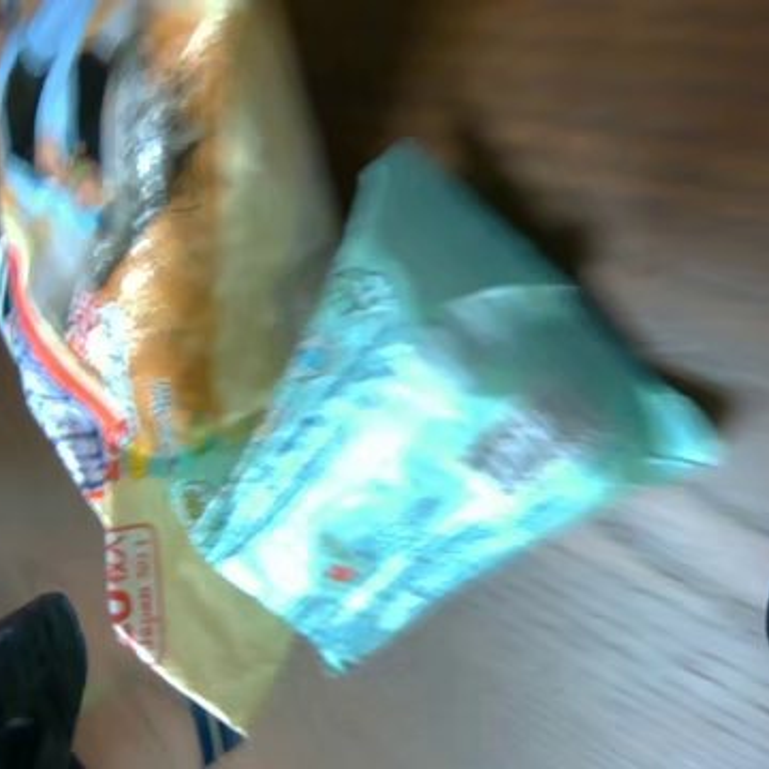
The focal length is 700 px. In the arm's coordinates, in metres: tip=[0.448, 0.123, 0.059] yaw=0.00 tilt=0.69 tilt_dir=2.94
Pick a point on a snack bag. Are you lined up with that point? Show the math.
Snack bag: pixel (165, 212)
Where the gripper would land if lowered straight down: (554, 518)
Error right in the image ≈ -0.055 m
Error up in the image ≈ 0.054 m
Image right, in the arm's axes = (cos(yaw), sin(yaw)) = (cos(0.00), sin(0.00)) = (1.000, 0.000)
Image up, in the arm's axes = (-sin(yaw), cos(yaw)) = (0.000, 1.000)
Move = error right * image right + error up * image up = -0.055 * (1.000, 0.000) + 0.054 * (0.000, 1.000) = (-0.055, 0.054) m
Goal = tip + move = (0.448, 0.123) + (-0.055, 0.054) = (0.393, 0.177) m
Distance to move = sqrt((-0.055)^2 + 0.054^2) = 0.077 m
Lined up (within 0.02 m)? 0.077 >= 0.02, so no
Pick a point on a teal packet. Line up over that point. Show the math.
Teal packet: pixel (468, 417)
Where the gripper would land if lowered straight down: (554, 518)
Error right in the image ≈ -0.015 m
Error up in the image ≈ 0.018 m
Image right, in the arm's axes = (cos(yaw), sin(yaw)) = (cos(0.00), sin(0.00)) = (1.000, 0.000)
Image up, in the arm's axes = (-sin(yaw), cos(yaw)) = (0.000, 1.000)
Move = error right * image right + error up * image up = -0.015 * (1.000, 0.000) + 0.018 * (0.000, 1.000) = (-0.015, 0.018) m
Goal = tip + move = (0.448, 0.123) + (-0.015, 0.018) = (0.433, 0.141) m
Distance to move = sqrt((-0.015)^2 + 0.018^2) = 0.023 m
Already lined up (within 0.02 m)? 0.023 >= 0.02, so no
